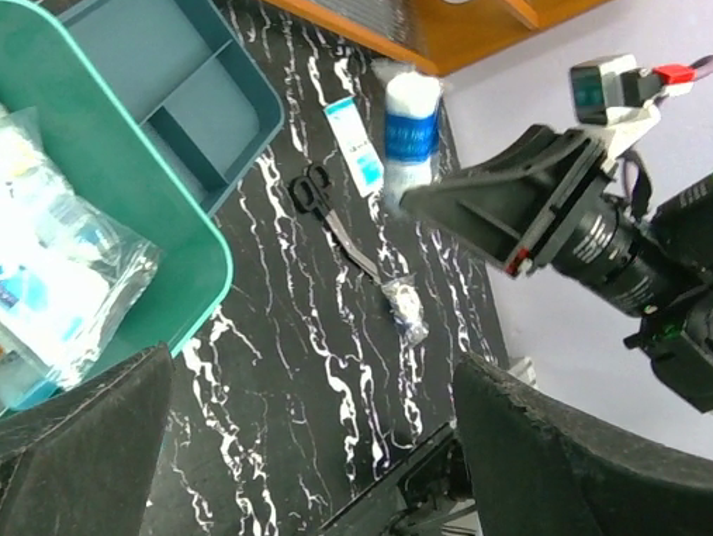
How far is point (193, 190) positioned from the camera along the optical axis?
16.36 inches

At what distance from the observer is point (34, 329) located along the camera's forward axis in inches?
9.18

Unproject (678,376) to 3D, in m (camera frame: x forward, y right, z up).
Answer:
(0.395, 0.224, -0.076)

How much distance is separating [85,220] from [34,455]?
0.673ft

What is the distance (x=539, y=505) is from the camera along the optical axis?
0.298 feet

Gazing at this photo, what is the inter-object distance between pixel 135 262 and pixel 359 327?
0.303 metres

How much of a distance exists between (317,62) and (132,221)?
0.356 meters

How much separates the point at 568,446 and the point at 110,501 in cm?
8.4

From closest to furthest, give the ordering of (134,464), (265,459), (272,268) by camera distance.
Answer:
1. (134,464)
2. (265,459)
3. (272,268)

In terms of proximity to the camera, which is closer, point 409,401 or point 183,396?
point 183,396

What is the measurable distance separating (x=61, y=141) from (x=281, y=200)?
0.804 feet

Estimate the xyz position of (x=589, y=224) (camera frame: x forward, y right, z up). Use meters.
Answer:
(0.367, 0.150, 0.028)

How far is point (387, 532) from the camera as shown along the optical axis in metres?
0.527

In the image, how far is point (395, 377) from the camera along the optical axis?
0.585 meters

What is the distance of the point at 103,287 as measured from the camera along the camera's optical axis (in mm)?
263

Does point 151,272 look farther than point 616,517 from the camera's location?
Yes

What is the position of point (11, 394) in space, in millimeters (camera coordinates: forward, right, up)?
(255, -169, -62)

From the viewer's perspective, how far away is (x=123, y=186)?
26.9 cm

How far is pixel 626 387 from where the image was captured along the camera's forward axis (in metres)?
0.790

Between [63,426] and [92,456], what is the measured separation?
0.012 m

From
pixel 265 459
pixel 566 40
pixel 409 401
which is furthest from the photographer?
pixel 566 40

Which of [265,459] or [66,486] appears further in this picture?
[265,459]

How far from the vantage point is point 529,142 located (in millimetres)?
390
